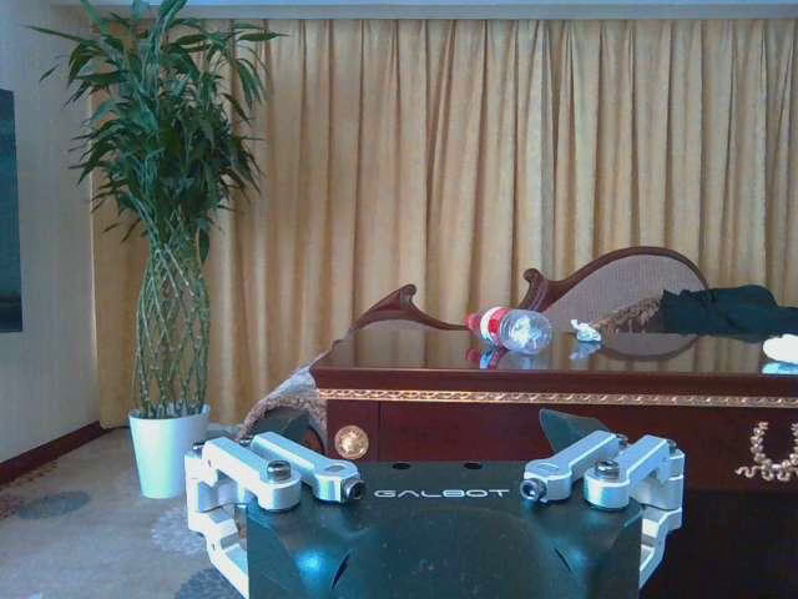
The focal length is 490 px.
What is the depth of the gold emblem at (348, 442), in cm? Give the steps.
Physical size ≈ 4.3 cm
Endpoints: (334, 442), (368, 442)
Size in pixels = 368 - 334 = 34 px
Depth = focal length * physical size / size in pixels = 490 * 4.3 / 34 = 62.0 cm
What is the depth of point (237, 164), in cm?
223.2
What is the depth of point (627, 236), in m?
2.69
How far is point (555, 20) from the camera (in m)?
2.63
